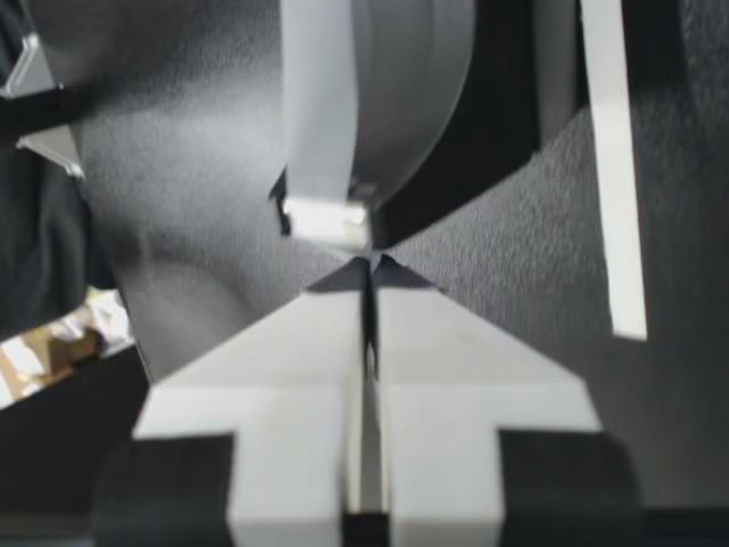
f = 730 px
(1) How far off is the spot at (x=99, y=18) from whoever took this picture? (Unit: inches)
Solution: It's about 12.6 in away.
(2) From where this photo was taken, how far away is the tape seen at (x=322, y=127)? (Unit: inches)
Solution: Roughly 5.8 in from the viewpoint.
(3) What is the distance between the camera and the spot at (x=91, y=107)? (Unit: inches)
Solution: Roughly 14.0 in from the viewpoint.
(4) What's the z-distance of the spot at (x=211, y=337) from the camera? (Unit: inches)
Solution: Its depth is about 14.0 in.
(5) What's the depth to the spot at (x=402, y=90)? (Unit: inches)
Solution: Roughly 5.5 in.
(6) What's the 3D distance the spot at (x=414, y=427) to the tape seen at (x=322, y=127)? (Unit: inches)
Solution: Somewhere around 3.8 in.
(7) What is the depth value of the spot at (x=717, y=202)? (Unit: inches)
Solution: 6.3 in.
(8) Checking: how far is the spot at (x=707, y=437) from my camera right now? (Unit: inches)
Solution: Depth: 7.3 in.
